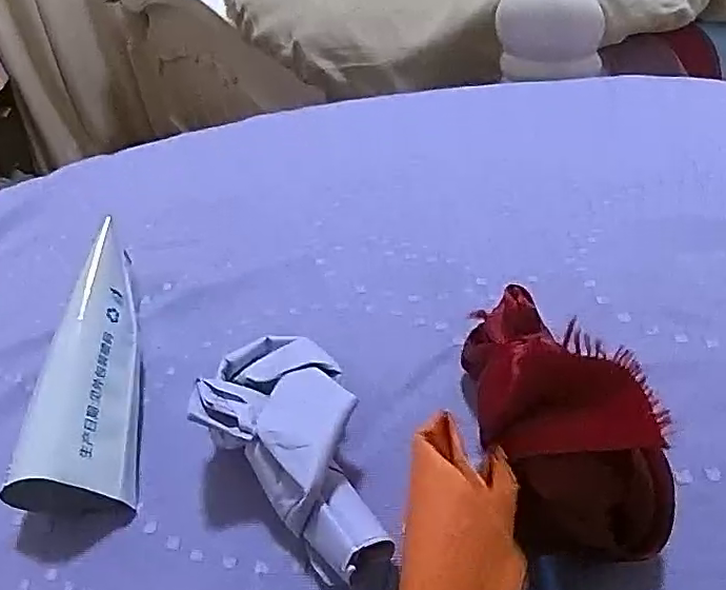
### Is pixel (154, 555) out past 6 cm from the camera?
yes

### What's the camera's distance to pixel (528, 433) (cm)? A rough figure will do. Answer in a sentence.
It's 11 cm away.

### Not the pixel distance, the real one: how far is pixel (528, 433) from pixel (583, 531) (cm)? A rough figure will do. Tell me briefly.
About 2 cm, straight-line.

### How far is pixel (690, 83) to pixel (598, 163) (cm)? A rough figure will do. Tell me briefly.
About 11 cm apart.

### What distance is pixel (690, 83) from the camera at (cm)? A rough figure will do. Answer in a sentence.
It's 29 cm away.

